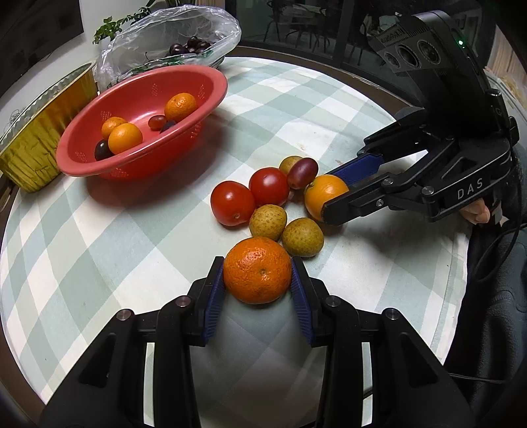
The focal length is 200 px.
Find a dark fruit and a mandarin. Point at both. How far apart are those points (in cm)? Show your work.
Dark fruit: pixel (302, 173), depth ≈ 13.5 cm
Mandarin: pixel (257, 266), depth ≈ 9.9 cm
Difference in the image plane ≈ 6.2 cm
Depth difference = 13.5 − 9.9 = 3.6 cm
Total distance = √(difference in the image plane² + depth difference²) = √(6.2² + 3.6²) = 7.2 cm
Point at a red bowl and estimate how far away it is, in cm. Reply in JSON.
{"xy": [141, 97], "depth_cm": 21.1}
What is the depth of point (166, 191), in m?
0.166
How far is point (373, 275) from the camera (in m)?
0.133
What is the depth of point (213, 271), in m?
0.100
